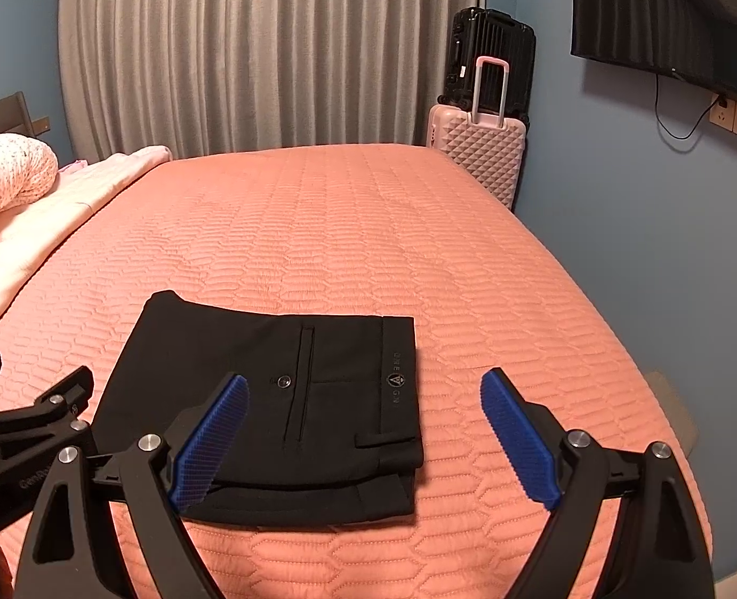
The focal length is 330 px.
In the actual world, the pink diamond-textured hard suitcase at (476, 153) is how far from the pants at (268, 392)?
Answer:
Around 127.1 centimetres.
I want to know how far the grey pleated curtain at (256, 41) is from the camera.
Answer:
The grey pleated curtain at (256, 41) sits about 106.1 centimetres away.
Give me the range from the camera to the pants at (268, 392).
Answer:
Roughly 28.2 centimetres.
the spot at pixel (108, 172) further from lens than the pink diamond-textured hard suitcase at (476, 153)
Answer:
nope
